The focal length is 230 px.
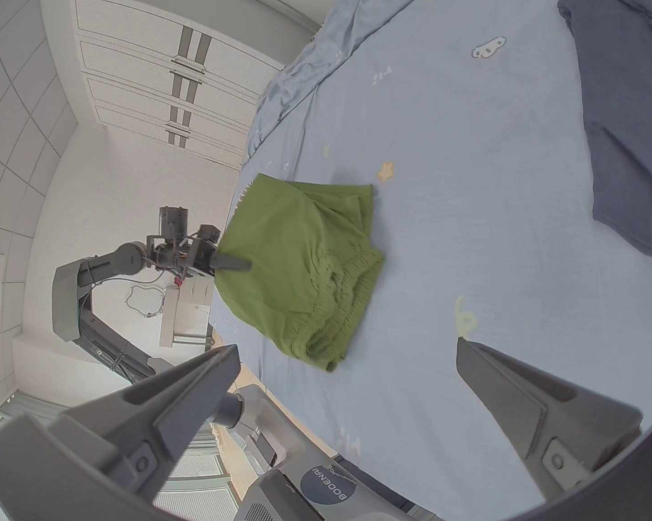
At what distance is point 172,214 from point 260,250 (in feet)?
0.62

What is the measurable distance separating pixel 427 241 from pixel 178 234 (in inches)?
16.36

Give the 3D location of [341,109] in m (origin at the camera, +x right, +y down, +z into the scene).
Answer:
(0.033, -0.349, 0.477)

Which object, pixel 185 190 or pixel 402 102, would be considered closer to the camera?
pixel 402 102

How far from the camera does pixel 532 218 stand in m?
0.16

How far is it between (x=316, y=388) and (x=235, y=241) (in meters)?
0.28

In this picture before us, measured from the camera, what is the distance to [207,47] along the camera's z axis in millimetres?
947

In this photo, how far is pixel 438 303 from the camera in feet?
0.75

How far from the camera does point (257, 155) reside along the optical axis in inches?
43.28

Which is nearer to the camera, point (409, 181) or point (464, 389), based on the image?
point (464, 389)

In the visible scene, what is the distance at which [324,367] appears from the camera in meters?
0.32

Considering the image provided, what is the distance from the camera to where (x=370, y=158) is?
1.183 ft

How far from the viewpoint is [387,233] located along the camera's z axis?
304 mm

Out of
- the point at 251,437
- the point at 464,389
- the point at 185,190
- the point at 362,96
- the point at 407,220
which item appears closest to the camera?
the point at 464,389

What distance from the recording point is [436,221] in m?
0.24

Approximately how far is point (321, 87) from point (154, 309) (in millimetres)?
3683

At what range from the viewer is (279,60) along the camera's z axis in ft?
3.48

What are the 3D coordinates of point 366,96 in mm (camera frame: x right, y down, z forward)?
(79, -332, 402)

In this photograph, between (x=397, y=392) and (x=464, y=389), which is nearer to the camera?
(x=464, y=389)

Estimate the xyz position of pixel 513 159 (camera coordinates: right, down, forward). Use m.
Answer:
(0.184, -0.095, 0.175)

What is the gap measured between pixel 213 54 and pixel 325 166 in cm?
131.4

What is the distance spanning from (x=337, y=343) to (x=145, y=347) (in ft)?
12.89

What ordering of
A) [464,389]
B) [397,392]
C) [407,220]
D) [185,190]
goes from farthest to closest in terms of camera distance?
[185,190]
[407,220]
[397,392]
[464,389]
